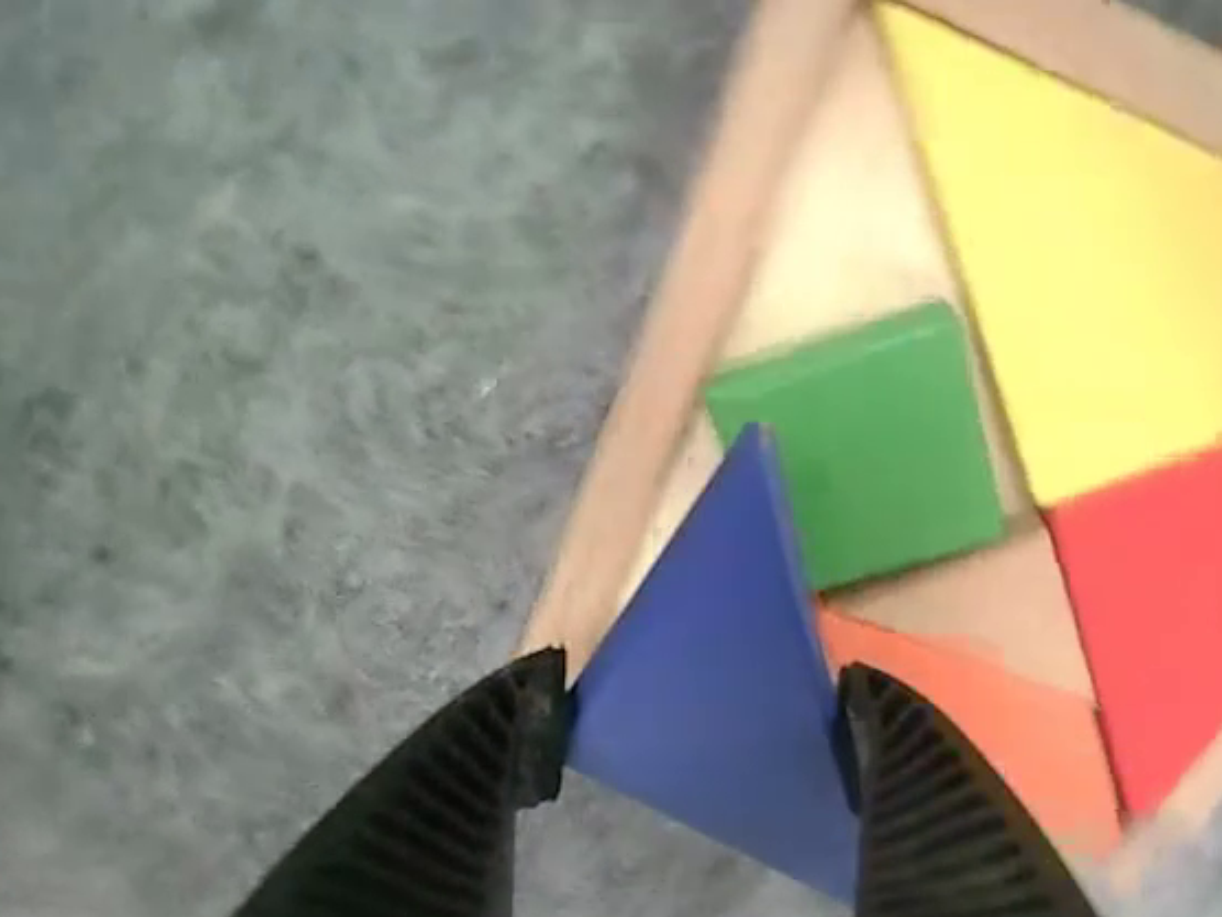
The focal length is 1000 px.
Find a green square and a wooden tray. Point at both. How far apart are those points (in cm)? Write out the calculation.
Green square: pixel (862, 443), depth: about 14.3 cm
Wooden tray: pixel (642, 473), depth: about 14.8 cm
Difference across the image: about 3.2 cm
Depth difference = 14.8 - 14.3 = 0.5 cm
Total distance = sqrt(difference across the image^2 + depth difference^2) = sqrt(3.2^2 + 0.5^2) = 3.2 cm
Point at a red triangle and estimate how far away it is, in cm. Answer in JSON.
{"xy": [1218, 550], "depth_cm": 15.8}
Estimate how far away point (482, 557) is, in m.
0.161
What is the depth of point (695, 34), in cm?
12.7
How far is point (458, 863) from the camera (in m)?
0.091
